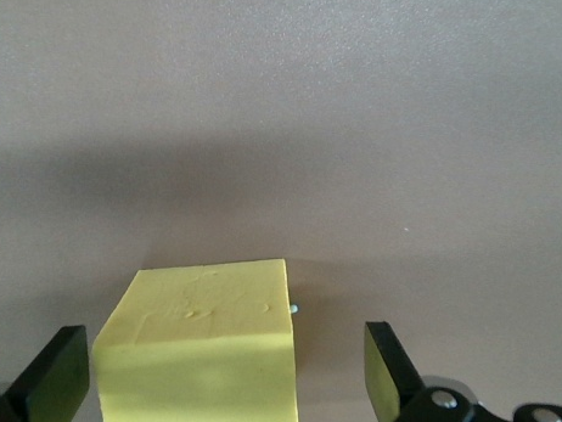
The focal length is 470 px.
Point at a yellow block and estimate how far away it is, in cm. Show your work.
Position in the image: (194, 353)
Endpoints: (96, 367), (293, 354)
Size in the image = sqrt((293 - 96)**2 + (367 - 354)**2) = 197 px
Real size ~ 5.8 cm
Depth = focal length * real size / size in the image = 470 * 5.8 / 197 = 13.8 cm
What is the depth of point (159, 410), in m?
0.140
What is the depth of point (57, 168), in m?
0.189
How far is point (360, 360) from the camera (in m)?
0.202
